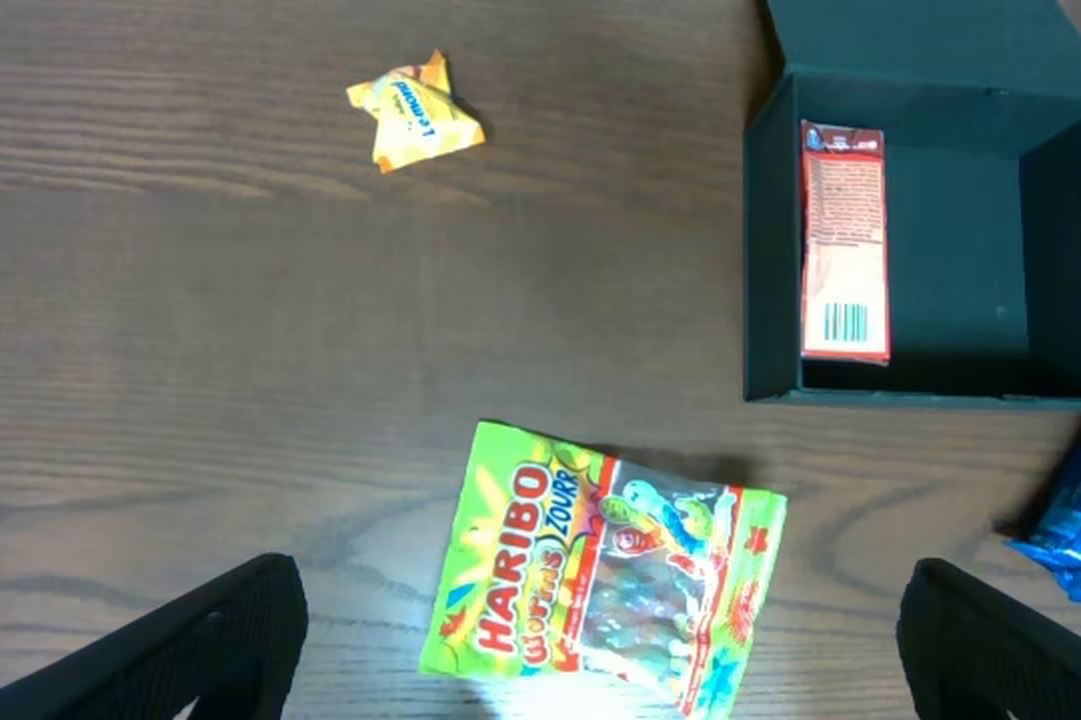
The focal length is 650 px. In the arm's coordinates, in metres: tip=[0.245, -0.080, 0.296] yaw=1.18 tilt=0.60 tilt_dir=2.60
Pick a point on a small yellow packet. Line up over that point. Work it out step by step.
Small yellow packet: at (429, 129)
Going straight down, the gripper lands at: (543, 487)
Error right in the picture ≈ -0.073 m
Error up in the picture ≈ 0.207 m
Picture right, in the arm's axes = (cos(yaw), sin(yaw)) = (cos(1.18), sin(1.18)) = (0.381, 0.925)
Picture up, in the arm's axes = (-sin(yaw), cos(yaw)) = (-0.925, 0.381)
Move = error right * picture right + error up * picture up = -0.073 * (0.381, 0.925) + 0.207 * (-0.925, 0.381) = (-0.219, 0.011) m
New position = tip + move = (0.245, -0.080) + (-0.219, 0.011) = (0.026, -0.069) m
Distance to move = sqrt((-0.219)^2 + 0.011^2) = 0.219 m
Already lined up (within 0.02 m)? 0.219 >= 0.02, so no
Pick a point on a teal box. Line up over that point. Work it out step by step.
Teal box: at (973, 77)
Going straight down, the gripper lands at: (543, 487)
Error right in the picture ≈ 0.238 m
Error up in the picture ≈ 0.238 m
Picture right, in the arm's axes = (cos(yaw), sin(yaw)) = (cos(1.18), sin(1.18)) = (0.381, 0.925)
Picture up, in the arm's axes = (-sin(yaw), cos(yaw)) = (-0.925, 0.381)
Move = error right * picture right + error up * picture up = 0.238 * (0.381, 0.925) + 0.238 * (-0.925, 0.381) = (-0.129, 0.311) m
New position = tip + move = (0.245, -0.080) + (-0.129, 0.311) = (0.116, 0.231) m
Distance to move = sqrt((-0.129)^2 + 0.311^2) = 0.337 m
Already lined up (within 0.02 m)? 0.337 >= 0.02, so no
